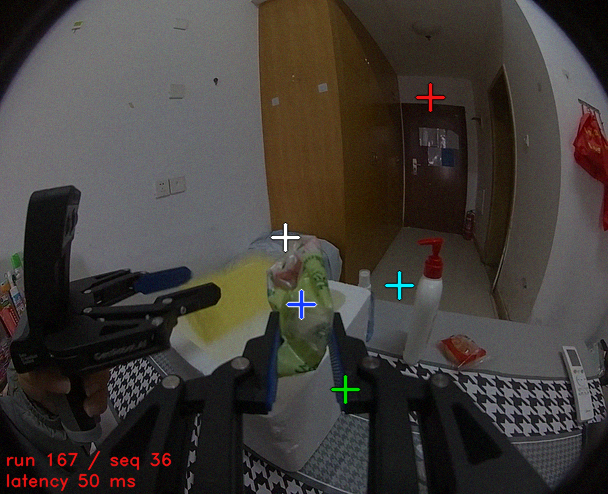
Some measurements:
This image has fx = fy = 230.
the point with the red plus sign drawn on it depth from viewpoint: 8 ft
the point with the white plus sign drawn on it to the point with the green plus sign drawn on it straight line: 5 ft
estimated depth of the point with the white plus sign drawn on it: 5 ft
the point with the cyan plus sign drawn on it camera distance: 6 ft
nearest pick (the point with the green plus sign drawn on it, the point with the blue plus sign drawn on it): the point with the green plus sign drawn on it
